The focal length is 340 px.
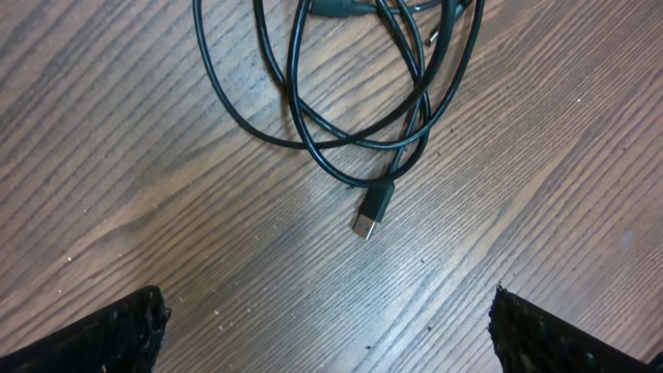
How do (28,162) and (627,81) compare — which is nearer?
(28,162)

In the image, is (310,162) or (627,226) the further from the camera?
(627,226)

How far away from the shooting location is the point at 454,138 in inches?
8.88

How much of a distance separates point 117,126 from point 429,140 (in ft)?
0.615

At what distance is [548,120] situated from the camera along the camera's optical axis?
9.34 inches

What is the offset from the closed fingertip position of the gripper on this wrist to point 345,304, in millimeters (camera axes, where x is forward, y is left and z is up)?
(131, -10, -45)

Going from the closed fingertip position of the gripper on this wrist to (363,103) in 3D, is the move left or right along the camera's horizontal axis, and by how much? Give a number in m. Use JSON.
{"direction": "right", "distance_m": 0.020}

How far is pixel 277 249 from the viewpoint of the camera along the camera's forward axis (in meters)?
0.212

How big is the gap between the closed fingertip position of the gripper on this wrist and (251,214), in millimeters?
123

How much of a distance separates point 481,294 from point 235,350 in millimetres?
176

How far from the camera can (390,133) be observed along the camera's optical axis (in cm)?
21.7

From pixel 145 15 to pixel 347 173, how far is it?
0.473 ft

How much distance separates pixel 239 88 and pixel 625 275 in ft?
1.069

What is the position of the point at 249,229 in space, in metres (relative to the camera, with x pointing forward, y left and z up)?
(0.207, 0.051, -0.026)

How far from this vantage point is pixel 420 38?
0.678 feet

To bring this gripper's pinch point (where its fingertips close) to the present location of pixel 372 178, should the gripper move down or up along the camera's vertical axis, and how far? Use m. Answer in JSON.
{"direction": "up", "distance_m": 0.039}

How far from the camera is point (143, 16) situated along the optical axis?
7.16 inches

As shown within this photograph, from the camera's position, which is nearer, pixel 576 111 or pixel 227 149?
pixel 227 149

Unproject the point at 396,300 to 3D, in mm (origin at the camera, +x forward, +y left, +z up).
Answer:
(233, -44, -79)

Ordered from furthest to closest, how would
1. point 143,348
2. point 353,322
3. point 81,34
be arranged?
point 353,322 → point 81,34 → point 143,348

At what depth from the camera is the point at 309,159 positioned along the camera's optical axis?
209 millimetres

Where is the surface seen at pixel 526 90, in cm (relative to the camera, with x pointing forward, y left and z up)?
(23.1, -13.4, 6.7)

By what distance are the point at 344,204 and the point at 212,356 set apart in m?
0.128

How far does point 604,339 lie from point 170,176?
1.157 ft

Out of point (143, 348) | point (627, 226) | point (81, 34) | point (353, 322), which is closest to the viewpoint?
point (143, 348)

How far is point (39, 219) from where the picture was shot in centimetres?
18.5

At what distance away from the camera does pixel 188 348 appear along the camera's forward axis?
0.209 m
